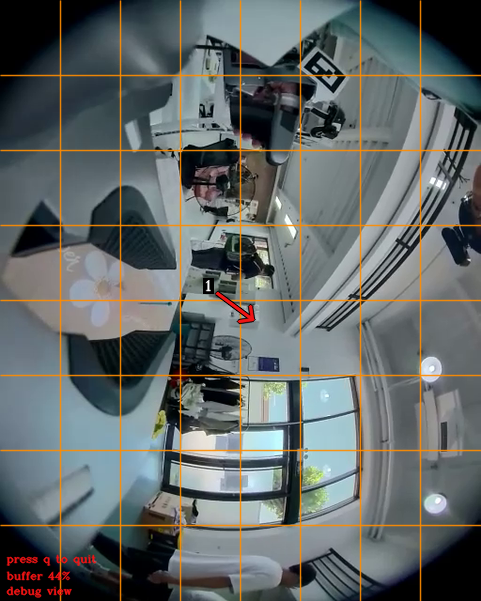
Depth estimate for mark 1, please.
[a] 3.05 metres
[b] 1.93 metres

[a] 3.05 metres

